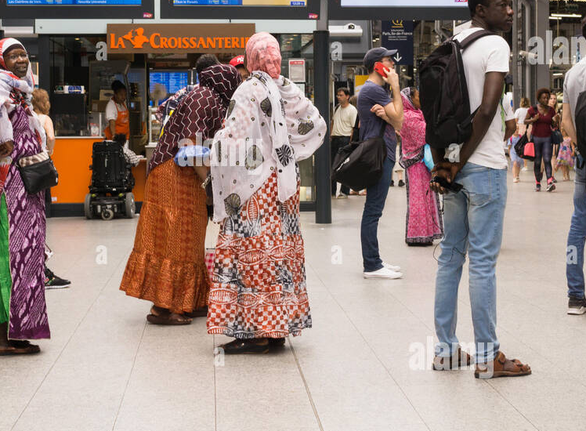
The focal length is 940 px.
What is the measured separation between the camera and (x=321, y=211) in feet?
37.6

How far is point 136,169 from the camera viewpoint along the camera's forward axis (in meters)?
13.1

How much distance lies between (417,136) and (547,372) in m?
4.29

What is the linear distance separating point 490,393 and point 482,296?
1.46ft

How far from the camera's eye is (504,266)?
7.92 meters

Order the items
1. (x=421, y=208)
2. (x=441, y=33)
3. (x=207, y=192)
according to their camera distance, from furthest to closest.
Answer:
(x=441, y=33) > (x=421, y=208) > (x=207, y=192)

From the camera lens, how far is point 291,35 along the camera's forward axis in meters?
12.8

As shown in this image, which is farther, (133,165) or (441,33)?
(441,33)

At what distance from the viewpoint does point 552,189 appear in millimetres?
17508

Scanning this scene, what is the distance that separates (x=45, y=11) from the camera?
10304 millimetres

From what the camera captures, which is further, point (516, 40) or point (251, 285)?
point (516, 40)

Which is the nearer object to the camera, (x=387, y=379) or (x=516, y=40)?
(x=387, y=379)

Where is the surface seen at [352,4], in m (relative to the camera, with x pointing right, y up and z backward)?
(0.65, 2.33, -10.33)

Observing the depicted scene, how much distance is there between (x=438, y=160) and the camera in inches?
169

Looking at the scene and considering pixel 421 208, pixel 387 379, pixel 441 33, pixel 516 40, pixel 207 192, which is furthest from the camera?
pixel 441 33

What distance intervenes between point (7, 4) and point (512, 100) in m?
14.9

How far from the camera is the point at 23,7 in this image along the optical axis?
10.3 m

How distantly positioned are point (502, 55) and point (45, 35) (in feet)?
31.2

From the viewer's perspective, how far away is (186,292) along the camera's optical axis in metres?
5.74

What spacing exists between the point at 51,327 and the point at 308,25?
7571mm

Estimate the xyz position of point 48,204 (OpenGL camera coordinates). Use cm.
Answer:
(-312, 14, -1179)

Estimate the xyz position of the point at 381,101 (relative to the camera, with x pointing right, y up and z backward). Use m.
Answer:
(0.71, 0.92, -7.60)

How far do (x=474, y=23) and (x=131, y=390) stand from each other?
2302mm
